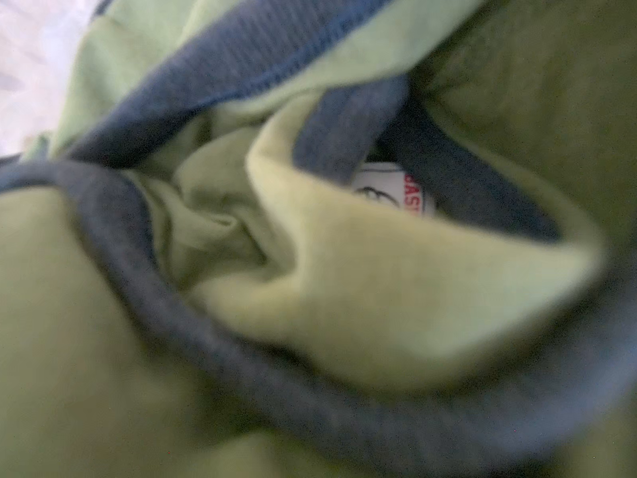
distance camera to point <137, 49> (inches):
3.2
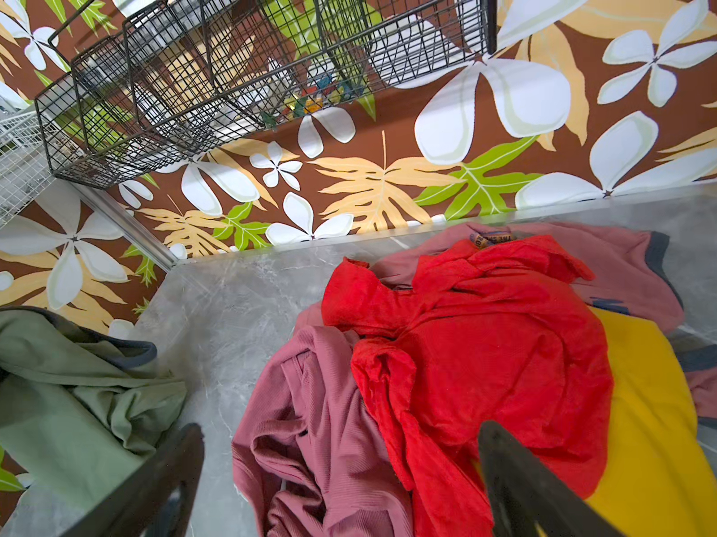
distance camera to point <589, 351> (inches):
10.5
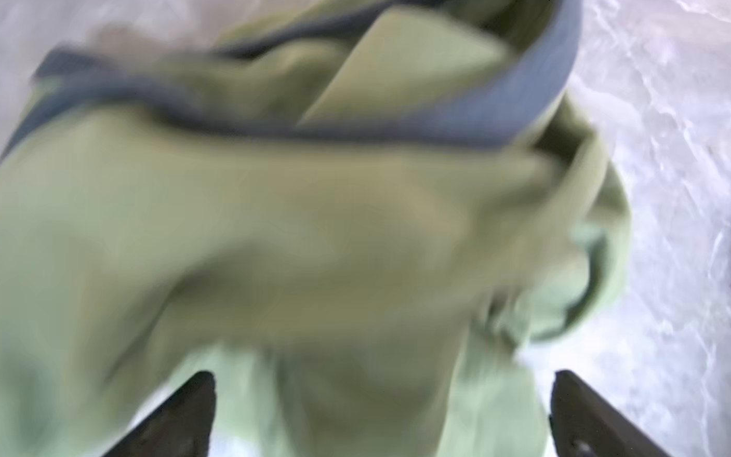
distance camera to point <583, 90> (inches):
7.3
